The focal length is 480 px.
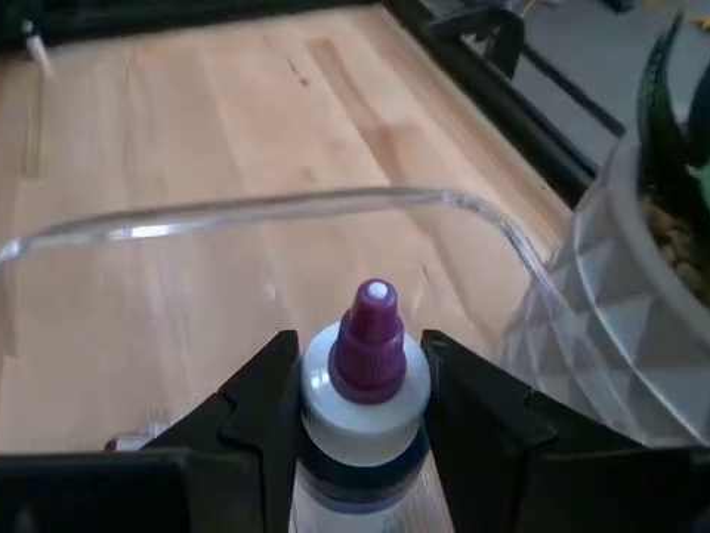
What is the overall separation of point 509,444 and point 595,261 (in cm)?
7.2

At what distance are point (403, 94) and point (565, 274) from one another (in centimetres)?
27.1

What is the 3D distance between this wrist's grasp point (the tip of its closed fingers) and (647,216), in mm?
73

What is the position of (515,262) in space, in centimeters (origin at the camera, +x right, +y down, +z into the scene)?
(8.7, -0.2, 27.0)

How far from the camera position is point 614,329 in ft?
0.371

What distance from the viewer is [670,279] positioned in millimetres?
101

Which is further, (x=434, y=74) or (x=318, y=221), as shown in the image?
(x=434, y=74)

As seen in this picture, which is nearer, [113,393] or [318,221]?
[113,393]

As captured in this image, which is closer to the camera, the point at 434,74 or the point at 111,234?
the point at 111,234

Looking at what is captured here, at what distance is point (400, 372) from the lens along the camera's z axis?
0.297 ft

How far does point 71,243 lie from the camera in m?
0.254

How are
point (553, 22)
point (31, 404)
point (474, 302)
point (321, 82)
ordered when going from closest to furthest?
point (31, 404) → point (474, 302) → point (321, 82) → point (553, 22)

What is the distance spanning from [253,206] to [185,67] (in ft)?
0.570

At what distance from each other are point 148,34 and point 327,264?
0.992 ft

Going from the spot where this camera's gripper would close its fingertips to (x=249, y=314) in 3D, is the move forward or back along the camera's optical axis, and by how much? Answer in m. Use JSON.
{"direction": "forward", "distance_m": 0.126}

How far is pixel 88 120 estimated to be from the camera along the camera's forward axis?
325mm

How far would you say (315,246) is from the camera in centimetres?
26.7

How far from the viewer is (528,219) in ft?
0.959

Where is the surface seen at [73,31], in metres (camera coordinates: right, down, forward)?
(-0.237, -0.197, 0.382)

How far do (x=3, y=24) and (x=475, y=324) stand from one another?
0.418 metres

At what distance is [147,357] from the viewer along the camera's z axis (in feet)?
0.706

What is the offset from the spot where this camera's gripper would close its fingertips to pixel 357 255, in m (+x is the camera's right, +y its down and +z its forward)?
(-0.001, -0.025, 0.155)

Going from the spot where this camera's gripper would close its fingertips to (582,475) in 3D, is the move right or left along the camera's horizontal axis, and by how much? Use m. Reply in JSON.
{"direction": "right", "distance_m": 0.021}

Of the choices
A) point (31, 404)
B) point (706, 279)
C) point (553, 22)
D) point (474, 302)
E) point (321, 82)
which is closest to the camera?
point (706, 279)

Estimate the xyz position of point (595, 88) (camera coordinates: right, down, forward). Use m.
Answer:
(0.972, -0.725, 2.018)

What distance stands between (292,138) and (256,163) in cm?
3.5

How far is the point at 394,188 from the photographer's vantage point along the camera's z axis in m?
0.301
